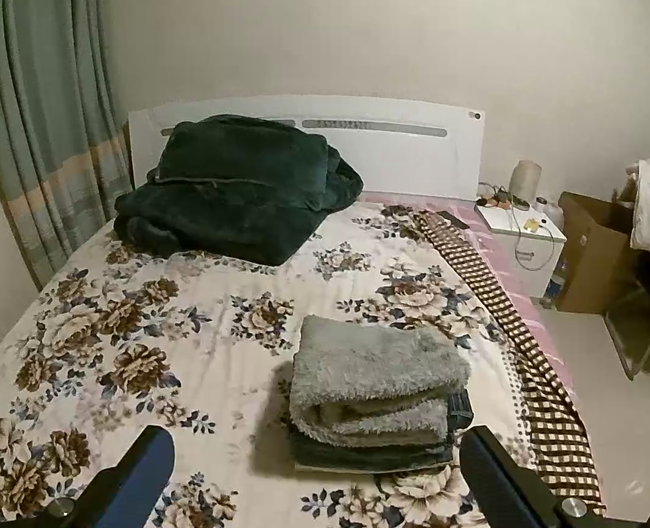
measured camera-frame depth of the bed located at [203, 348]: 88.6 centimetres
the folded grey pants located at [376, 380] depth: 53.0 centimetres
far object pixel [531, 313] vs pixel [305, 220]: pixel [305, 220]
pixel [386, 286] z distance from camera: 114.2 centimetres
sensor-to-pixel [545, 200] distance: 186.7 centimetres
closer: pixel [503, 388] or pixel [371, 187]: pixel [503, 388]
